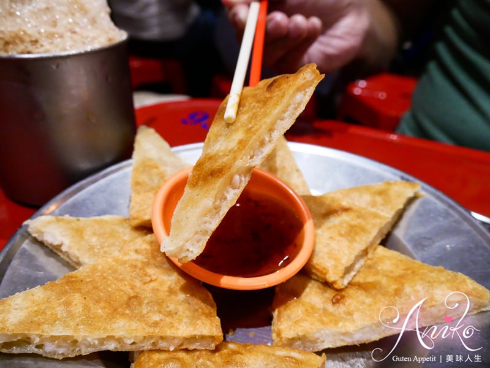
Q1. how long is the crispy fried pancake slice at (235,156)
Answer in millimetres.
A1. 101 mm.

Q2. Estimate the distance between the camera and the crispy fried pancake slice at (235,156). Answer in millimetres.
A2. 206 mm.

